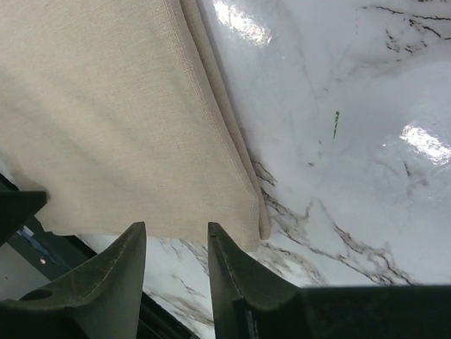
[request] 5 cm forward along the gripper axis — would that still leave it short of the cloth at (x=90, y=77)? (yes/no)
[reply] yes
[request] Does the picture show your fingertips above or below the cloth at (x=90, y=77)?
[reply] below
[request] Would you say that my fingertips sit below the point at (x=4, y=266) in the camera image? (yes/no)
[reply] no
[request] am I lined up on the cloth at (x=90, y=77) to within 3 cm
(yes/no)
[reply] no
